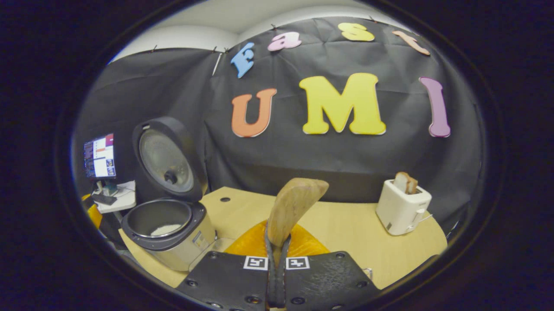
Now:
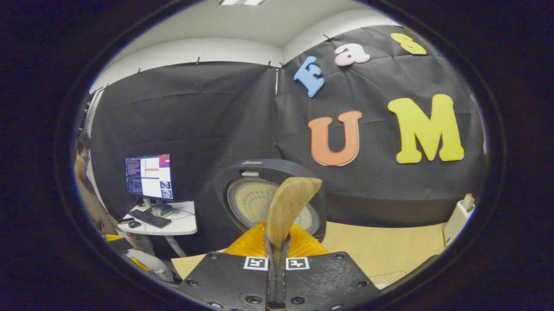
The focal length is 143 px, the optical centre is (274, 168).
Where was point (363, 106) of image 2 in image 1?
[280, 84]
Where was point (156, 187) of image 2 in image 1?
[103, 167]
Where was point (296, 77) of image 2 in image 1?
[232, 60]
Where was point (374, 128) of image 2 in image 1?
[287, 103]
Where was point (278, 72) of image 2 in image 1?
[220, 56]
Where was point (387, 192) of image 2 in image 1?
[295, 160]
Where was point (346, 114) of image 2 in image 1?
[263, 91]
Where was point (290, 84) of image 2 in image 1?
[226, 66]
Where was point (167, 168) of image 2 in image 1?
[111, 147]
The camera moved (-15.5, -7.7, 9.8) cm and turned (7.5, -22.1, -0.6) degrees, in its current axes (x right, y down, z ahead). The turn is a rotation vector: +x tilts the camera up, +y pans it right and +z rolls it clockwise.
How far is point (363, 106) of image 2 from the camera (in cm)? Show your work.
Match in image 1: (280, 84)
Lens distortion: too large to triangulate
Depth by eye ≈ 55.2 cm
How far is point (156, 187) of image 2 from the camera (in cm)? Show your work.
Match in image 1: (103, 167)
Lens distortion: too large to triangulate
Depth by eye ≈ 63.6 cm
